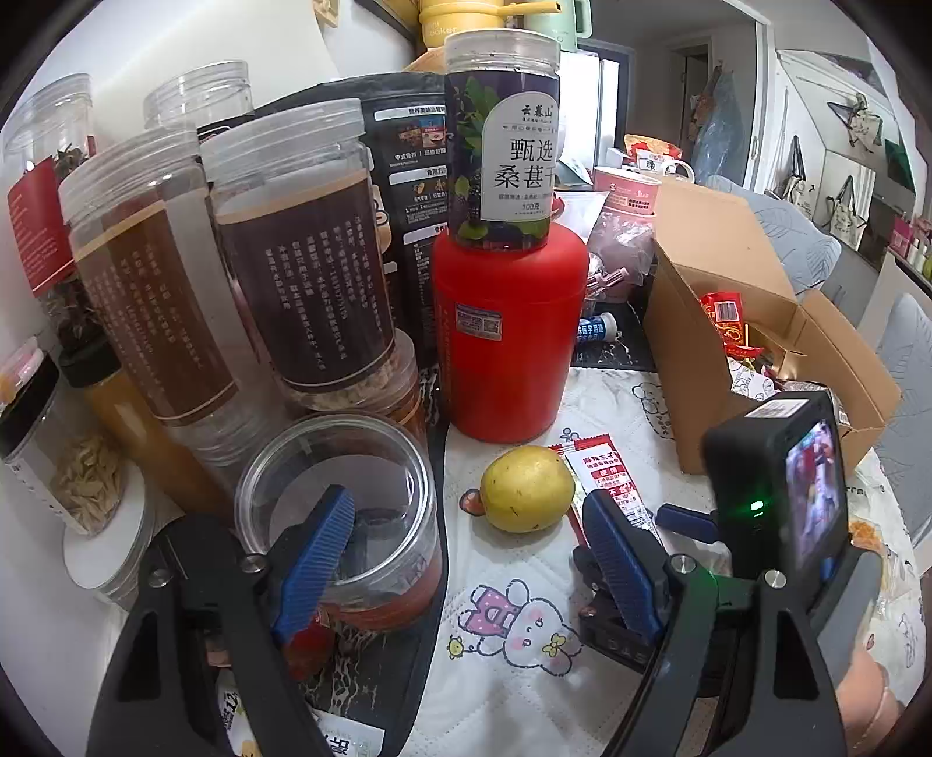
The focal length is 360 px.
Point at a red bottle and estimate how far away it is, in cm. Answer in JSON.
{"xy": [506, 308], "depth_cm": 18.9}
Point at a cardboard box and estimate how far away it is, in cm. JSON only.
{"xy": [713, 246], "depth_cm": 35.5}
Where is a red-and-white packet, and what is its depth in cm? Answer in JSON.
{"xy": [593, 461], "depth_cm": 25.0}
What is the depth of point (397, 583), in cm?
12.0
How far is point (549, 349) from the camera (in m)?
0.217
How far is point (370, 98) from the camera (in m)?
0.186
